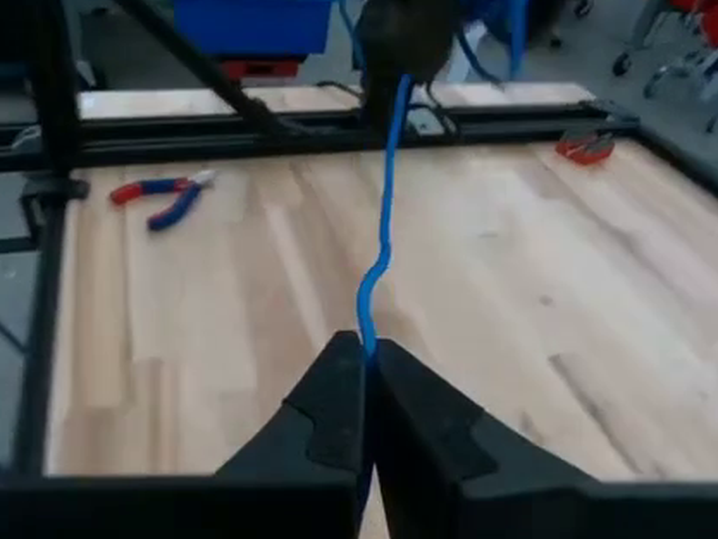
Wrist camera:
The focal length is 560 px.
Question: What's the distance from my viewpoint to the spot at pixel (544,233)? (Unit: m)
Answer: 0.584 m

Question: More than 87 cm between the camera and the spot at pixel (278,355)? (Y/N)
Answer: N

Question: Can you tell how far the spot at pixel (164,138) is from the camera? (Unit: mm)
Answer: 590 mm

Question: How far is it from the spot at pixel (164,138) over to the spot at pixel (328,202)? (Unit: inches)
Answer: 7.7 in

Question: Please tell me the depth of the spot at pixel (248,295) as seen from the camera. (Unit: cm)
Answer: 45.1 cm

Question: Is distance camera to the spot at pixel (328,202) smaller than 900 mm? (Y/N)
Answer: Y

